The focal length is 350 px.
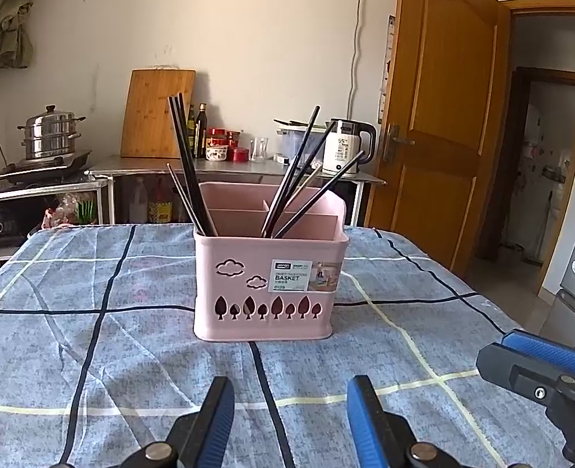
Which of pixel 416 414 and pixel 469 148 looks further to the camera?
pixel 469 148

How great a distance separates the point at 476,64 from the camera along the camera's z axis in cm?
147.1

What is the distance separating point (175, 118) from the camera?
28.8cm

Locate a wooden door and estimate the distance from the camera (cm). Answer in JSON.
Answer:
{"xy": [445, 124], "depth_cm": 155.0}

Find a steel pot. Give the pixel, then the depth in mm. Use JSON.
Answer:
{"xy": [50, 135], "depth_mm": 1107}

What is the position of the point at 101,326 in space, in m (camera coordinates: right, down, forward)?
(-0.195, 0.090, 0.314)

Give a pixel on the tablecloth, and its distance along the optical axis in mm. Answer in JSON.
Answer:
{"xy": [14, 359], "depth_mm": 239}

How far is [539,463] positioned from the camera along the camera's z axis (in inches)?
7.38

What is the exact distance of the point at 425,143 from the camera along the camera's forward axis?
1557mm

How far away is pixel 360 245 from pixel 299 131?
989mm

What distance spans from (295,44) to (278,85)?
9.62 inches

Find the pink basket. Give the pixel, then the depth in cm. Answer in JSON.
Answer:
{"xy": [269, 275], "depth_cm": 32.0}

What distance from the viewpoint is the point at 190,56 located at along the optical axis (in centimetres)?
147.3

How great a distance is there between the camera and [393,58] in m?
1.387

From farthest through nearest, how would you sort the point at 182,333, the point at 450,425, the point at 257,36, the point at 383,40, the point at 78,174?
1. the point at 383,40
2. the point at 257,36
3. the point at 78,174
4. the point at 182,333
5. the point at 450,425

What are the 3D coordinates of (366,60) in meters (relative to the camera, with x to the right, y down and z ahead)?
(0.420, -0.969, 1.701)

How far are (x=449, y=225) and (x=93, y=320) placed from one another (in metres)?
1.830

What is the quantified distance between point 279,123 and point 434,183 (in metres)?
0.815

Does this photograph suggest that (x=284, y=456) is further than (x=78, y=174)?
No

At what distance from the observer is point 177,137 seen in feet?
0.960

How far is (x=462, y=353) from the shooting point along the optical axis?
0.334 m

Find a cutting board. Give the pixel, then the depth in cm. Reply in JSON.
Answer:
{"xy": [160, 113], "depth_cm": 146.6}
